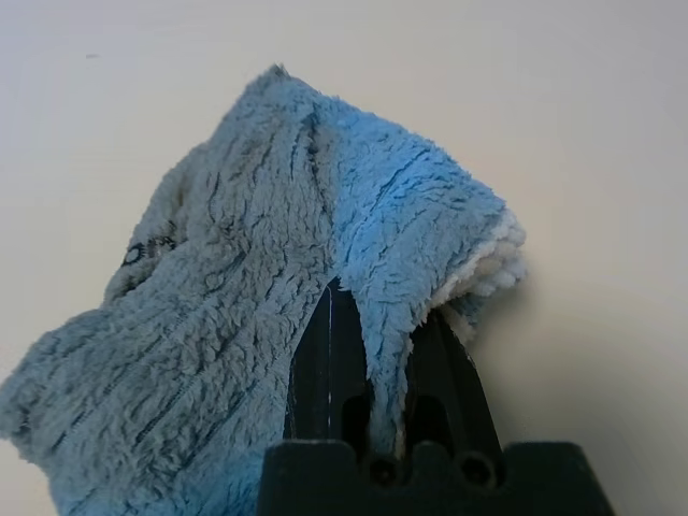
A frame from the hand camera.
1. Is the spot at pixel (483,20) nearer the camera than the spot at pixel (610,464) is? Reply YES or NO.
NO
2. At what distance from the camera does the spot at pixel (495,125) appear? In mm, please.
173 mm
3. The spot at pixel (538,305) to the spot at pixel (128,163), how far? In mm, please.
174 mm
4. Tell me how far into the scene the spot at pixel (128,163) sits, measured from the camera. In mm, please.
185 mm
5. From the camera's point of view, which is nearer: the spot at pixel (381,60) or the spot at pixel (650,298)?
the spot at pixel (650,298)
